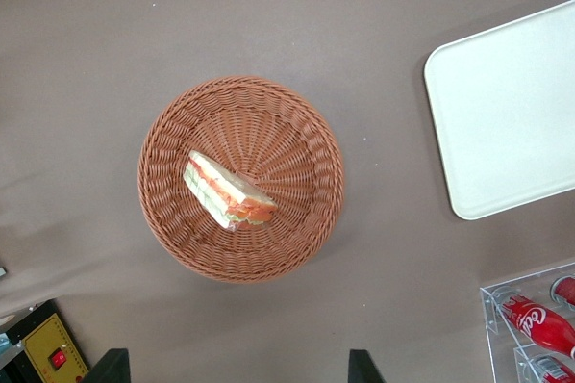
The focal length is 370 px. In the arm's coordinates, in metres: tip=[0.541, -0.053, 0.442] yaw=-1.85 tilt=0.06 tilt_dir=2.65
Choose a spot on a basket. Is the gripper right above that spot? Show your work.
Basket: pixel (246, 122)
Where the gripper would land: (262, 215)
Gap right in the picture ≈ -0.023 m
Gap up in the picture ≈ 0.129 m
Picture right, in the arm's axes = (cos(yaw), sin(yaw)) = (cos(-1.85), sin(-1.85)) = (-0.276, -0.961)
Picture up, in the arm's axes = (-sin(yaw), cos(yaw)) = (0.961, -0.276)
Move = gap right × picture right + gap up × picture up = -0.023 × (-0.276, -0.961) + 0.129 × (0.961, -0.276) = (0.130, -0.014) m
New position = tip + move = (0.541, -0.053) + (0.130, -0.014) = (0.671, -0.067) m
Distance to move = √(0.130² + (-0.014)²) = 0.131 m
Lined up (within 0.02 m)? 0.131 ≥ 0.02, so no
